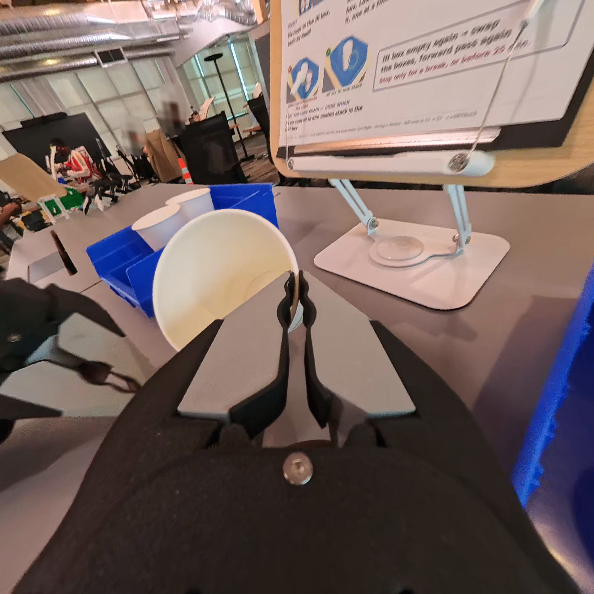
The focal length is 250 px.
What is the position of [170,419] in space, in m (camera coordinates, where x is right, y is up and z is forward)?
(-0.032, -0.030, 0.062)

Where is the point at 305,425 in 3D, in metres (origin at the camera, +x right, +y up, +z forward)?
(0.008, -0.110, 0.214)

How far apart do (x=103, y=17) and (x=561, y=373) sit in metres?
7.734

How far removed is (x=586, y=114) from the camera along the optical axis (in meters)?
0.141

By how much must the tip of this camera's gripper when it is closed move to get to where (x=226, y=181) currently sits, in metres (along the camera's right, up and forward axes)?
(-0.568, 0.918, 1.860)

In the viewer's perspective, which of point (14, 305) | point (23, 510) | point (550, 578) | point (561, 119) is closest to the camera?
point (550, 578)

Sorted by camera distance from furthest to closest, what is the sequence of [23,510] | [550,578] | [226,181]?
1. [226,181]
2. [23,510]
3. [550,578]

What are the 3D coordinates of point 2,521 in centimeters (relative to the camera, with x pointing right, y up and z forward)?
(-25.7, -19.6, 21.7)

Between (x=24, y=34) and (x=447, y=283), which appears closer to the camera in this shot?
(x=447, y=283)

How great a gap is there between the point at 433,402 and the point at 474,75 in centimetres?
22.6

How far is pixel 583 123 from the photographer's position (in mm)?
142

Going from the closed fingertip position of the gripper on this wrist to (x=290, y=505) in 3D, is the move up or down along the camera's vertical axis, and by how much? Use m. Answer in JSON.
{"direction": "down", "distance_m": 0.052}

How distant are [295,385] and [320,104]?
300 millimetres

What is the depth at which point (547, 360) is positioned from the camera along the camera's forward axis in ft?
0.674

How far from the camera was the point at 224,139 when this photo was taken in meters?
1.925

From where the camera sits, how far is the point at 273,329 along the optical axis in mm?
90

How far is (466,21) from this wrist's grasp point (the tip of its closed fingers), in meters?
0.207

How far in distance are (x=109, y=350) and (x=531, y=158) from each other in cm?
31.8

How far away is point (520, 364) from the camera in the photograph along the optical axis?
208 millimetres

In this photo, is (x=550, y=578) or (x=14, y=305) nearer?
(x=550, y=578)

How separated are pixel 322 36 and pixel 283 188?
52.5cm

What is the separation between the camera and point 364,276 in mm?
343

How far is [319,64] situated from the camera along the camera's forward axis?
0.262 meters

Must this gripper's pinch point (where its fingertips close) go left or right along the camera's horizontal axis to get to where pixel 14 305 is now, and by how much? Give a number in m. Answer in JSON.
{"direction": "left", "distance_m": 0.199}

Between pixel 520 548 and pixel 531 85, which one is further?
pixel 531 85

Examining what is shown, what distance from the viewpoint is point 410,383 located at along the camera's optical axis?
72mm

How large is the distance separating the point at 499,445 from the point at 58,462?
38.9 cm
